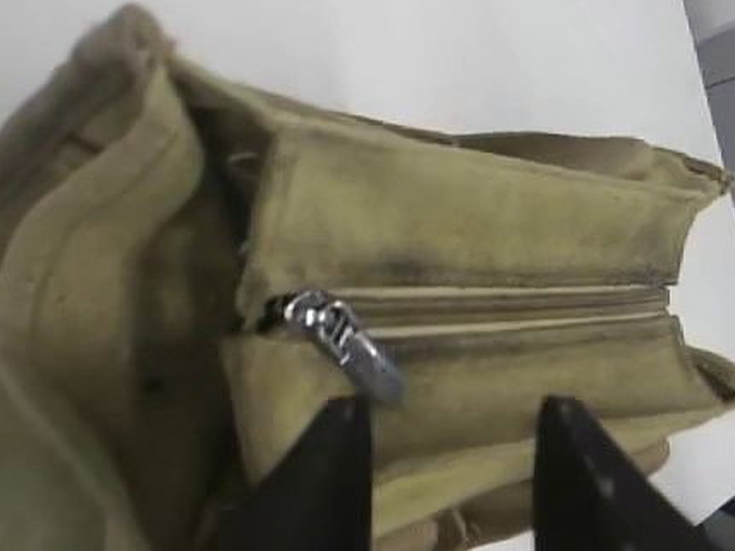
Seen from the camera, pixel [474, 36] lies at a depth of 42.4 centimeters.
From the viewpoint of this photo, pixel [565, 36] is 48.8 centimeters away.
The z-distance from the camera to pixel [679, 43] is 59.9 centimeters.
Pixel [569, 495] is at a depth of 9.6 centimeters.
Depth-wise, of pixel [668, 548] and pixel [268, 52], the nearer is pixel [668, 548].
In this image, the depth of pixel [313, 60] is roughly 34.1 centimeters.
